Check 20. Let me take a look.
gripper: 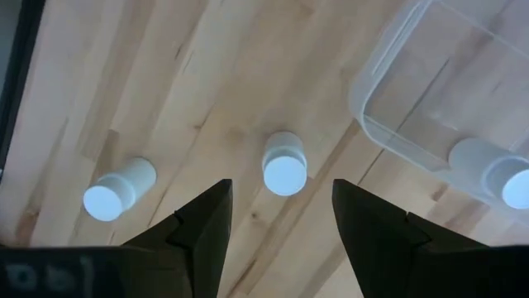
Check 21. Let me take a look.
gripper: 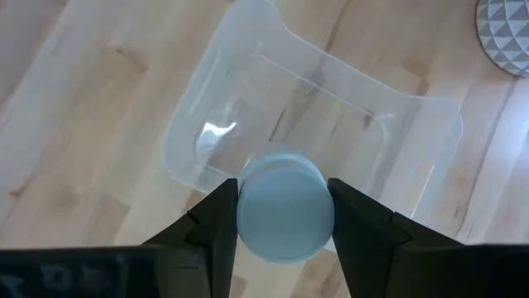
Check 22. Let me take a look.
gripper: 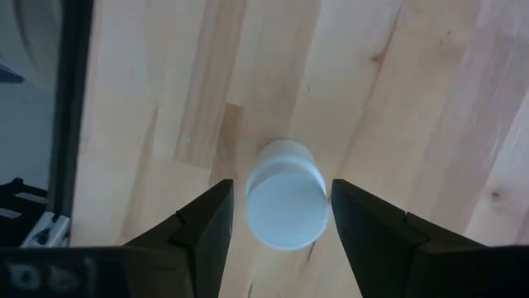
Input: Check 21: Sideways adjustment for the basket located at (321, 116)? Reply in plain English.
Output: 50 mm right or so.
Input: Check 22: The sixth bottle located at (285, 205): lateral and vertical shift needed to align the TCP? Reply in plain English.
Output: It needs 1 mm left and 7 mm down.
